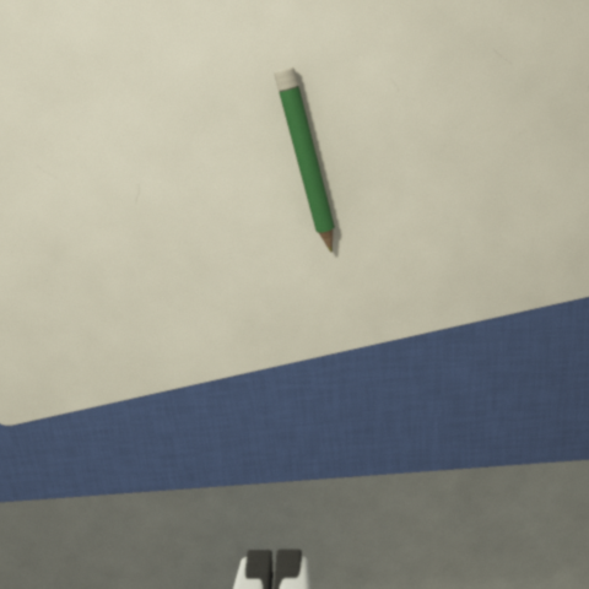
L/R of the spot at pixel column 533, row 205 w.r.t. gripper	right
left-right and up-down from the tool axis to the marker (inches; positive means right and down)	(0.1, -1.6)
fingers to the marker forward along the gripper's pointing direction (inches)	11.3
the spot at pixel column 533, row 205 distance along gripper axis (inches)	11.8
